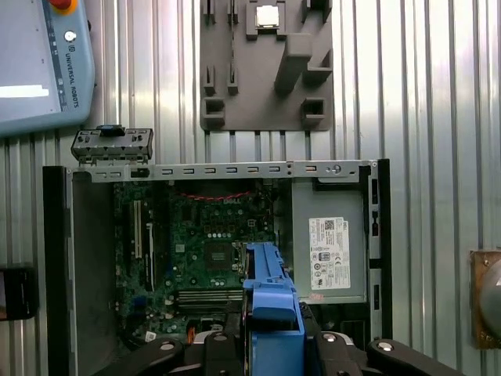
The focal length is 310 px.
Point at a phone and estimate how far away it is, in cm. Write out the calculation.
Position in the image: (18, 283)
Edge pixels: (18, 267), (18, 319)
Size in the image = 319 - 267 = 52 px
True size ≈ 8.0 cm
Distance from the camera = focal length * true size / size in the image = 310 * 8.0 / 52 = 47.7 cm
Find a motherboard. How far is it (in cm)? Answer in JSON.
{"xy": [183, 234], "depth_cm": 47.1}
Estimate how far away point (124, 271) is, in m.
0.468
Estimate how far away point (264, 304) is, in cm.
12.6
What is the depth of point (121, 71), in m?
0.485
